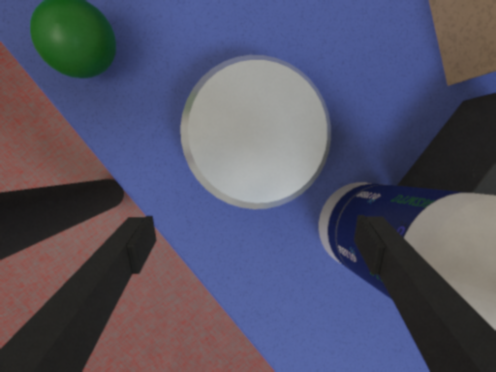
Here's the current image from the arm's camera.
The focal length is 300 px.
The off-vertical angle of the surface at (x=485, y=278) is 31 degrees.
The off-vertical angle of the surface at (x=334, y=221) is 0 degrees.
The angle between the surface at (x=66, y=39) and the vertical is 67 degrees.
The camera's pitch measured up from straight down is 9 degrees.
